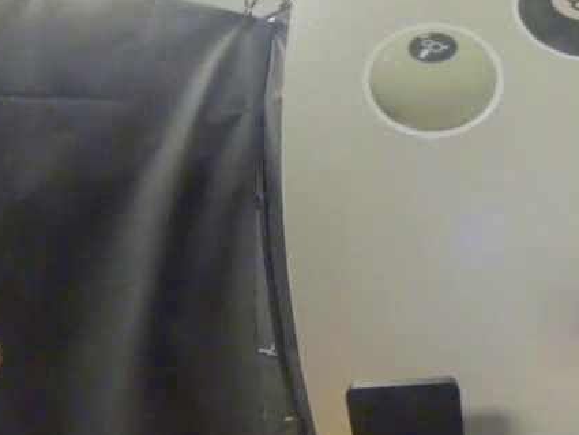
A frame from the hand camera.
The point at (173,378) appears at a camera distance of 78.8 cm.
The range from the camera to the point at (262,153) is 103.9 cm.
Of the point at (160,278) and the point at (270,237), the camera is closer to the point at (160,278).
